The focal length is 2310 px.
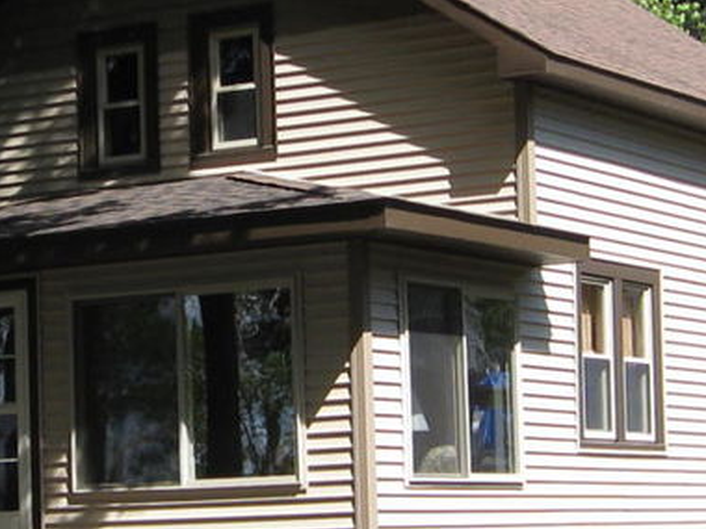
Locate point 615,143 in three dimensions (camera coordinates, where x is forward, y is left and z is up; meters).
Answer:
(19.79, -2.24, 1.03)

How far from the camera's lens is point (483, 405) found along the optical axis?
18067 mm

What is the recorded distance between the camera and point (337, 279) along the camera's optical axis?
1685 cm

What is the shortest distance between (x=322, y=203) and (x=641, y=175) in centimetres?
478

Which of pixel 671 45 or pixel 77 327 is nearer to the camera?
pixel 77 327

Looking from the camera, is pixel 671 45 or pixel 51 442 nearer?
pixel 51 442

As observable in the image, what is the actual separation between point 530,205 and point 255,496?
3.28 m

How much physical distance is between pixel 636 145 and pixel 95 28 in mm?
4889

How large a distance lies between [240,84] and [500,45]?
2772mm

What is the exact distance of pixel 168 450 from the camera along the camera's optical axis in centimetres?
1762

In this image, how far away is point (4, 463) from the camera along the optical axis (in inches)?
729

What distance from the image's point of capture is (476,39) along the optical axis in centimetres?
1858

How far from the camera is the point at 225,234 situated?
651 inches

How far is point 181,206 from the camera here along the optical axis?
17.6 m

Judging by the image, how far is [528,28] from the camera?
18.7 m

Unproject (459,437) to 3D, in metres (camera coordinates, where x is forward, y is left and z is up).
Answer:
(17.70, -0.82, -1.32)

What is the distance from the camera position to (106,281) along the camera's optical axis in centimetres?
1798

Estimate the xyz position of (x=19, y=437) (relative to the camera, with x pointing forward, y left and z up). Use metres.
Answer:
(18.35, 2.66, -1.38)

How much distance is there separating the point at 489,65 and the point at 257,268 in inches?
109

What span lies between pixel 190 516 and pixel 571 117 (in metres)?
4.67

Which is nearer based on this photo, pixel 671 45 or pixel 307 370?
pixel 307 370
